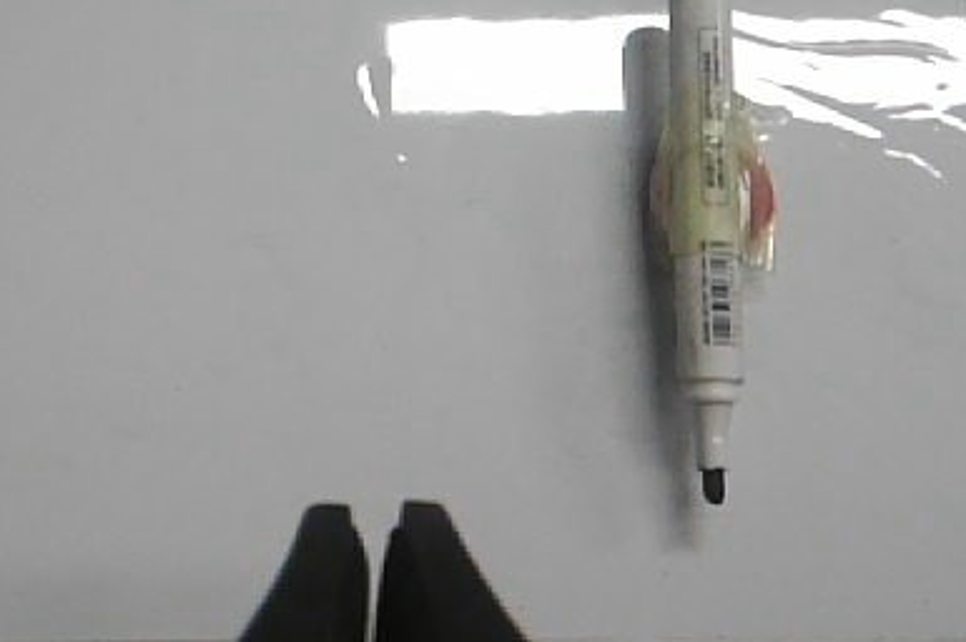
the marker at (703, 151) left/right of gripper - right
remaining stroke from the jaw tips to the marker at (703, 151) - 7.2 inches
